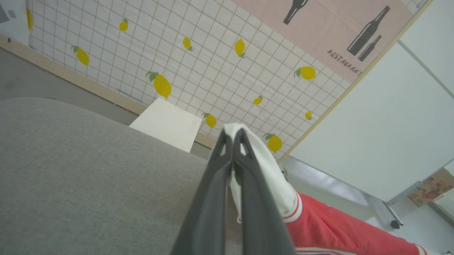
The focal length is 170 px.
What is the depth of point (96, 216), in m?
0.165
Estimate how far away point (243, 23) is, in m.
0.597
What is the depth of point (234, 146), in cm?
8.8
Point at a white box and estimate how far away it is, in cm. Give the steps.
Position in the image: (167, 124)
Edge pixels: (144, 111), (196, 134)
Size in the image = √((196 - 144)² + (134 - 111)²) = 57 px
Physical size ≈ 21.8 cm
Depth = focal length · physical size / size in the image = 170 · 21.8 / 57 = 65.0 cm
